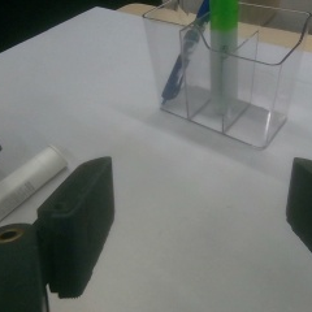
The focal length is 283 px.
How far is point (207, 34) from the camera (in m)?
0.258
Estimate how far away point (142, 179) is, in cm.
25.0
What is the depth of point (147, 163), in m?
0.264
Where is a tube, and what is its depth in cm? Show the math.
Location: (17, 189)
Opposite edges: (2, 178), (22, 203)
Size in pixels = sqrt((22 - 2)^2 + (203 - 178)^2) = 32 px
Actual size ≈ 2.6 cm
Distance from the camera = focal length * actual size / size in pixels = 283 * 2.6 / 32 = 23.0 cm
